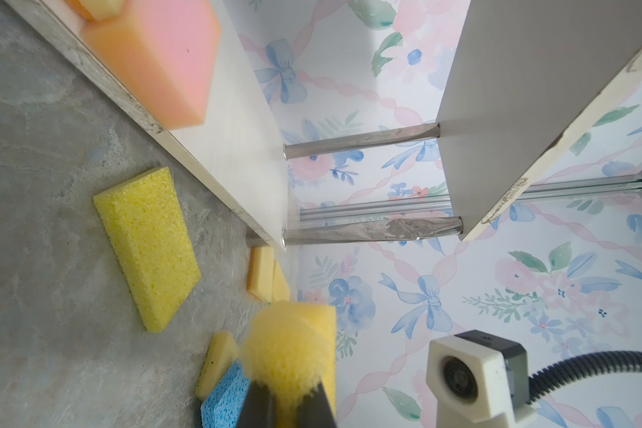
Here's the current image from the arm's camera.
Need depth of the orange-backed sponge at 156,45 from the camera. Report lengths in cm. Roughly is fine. 15 centimeters
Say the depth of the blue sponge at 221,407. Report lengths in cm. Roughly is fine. 29 centimeters
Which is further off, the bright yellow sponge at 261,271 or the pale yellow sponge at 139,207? the bright yellow sponge
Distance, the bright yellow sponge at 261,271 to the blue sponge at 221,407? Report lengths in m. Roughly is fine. 0.21 meters
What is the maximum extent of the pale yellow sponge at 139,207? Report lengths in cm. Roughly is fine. 12 centimeters
